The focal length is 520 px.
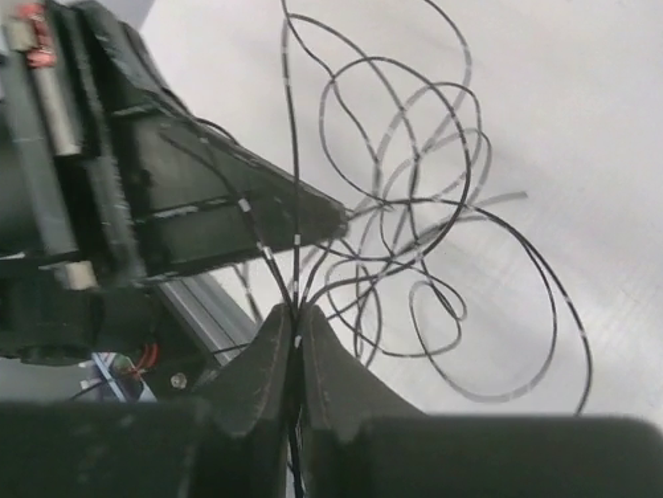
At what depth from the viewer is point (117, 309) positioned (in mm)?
422

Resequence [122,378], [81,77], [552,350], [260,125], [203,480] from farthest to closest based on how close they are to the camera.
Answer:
1. [122,378]
2. [260,125]
3. [552,350]
4. [81,77]
5. [203,480]

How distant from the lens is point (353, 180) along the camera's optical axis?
385 millimetres

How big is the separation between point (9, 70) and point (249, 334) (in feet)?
0.961

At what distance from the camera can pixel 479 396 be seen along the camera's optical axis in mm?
311

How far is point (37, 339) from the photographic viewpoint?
0.344 metres

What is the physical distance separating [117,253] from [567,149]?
0.262 metres

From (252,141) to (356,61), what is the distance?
0.112 metres

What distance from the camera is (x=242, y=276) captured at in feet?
1.385

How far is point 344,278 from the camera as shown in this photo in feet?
1.232

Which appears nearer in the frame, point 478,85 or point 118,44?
point 118,44

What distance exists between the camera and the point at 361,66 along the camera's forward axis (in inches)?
15.68

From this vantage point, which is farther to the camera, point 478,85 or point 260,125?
point 260,125

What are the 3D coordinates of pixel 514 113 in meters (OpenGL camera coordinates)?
(0.115, 0.086, -0.331)

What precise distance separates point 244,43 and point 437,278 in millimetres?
292

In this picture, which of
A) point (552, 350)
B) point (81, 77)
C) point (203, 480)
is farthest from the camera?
point (552, 350)

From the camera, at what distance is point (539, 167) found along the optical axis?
0.317m

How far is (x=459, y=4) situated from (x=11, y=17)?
0.988 ft

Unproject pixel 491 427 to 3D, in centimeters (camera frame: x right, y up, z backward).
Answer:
(1.0, -1.1, -3.2)

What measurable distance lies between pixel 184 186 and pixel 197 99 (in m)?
0.348

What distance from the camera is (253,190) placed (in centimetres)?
18.1

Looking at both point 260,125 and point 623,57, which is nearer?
point 623,57

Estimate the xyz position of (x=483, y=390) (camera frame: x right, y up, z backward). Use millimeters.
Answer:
(91, -84, -311)
